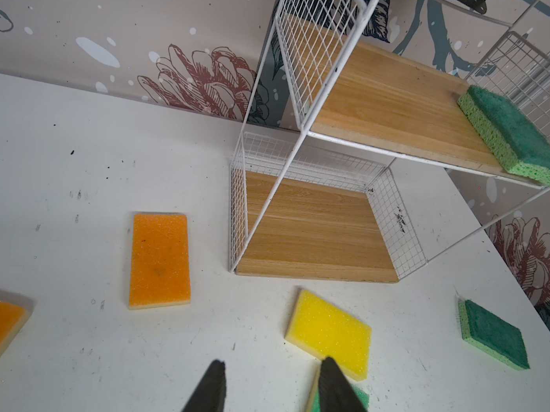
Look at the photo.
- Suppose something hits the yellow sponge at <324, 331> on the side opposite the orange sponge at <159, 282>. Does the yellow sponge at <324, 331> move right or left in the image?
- Left
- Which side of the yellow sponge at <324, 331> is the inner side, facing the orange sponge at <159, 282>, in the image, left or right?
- Left
